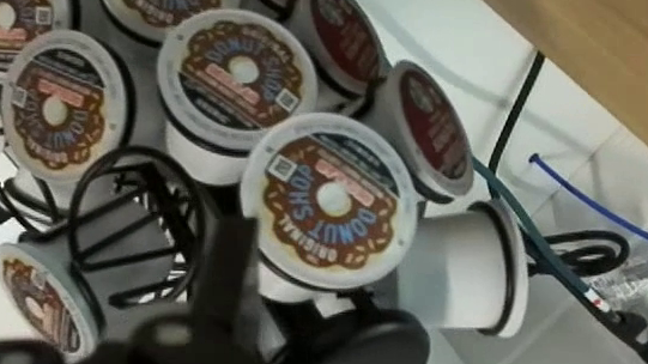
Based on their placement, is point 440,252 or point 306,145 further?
point 440,252

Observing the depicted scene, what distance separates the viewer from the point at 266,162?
238mm

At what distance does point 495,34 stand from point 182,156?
531mm

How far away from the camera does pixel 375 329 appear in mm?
274

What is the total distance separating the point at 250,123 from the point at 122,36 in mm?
67

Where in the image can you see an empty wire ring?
(137, 216)

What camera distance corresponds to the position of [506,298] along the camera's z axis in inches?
12.06

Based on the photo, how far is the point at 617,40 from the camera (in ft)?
1.003

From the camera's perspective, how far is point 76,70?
28.5 centimetres

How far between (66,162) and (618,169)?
31.14 inches

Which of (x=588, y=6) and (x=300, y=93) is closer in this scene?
(x=300, y=93)

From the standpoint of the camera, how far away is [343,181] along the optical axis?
241 mm

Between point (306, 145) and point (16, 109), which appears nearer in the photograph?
point (306, 145)

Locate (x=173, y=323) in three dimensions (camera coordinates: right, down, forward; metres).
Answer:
(-0.020, 0.019, 0.118)

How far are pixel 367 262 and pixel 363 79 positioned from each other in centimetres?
10.0

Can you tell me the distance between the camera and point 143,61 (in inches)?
11.49

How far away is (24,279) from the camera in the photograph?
0.297 metres

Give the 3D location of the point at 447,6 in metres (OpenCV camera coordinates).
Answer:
(0.098, -0.140, 0.696)
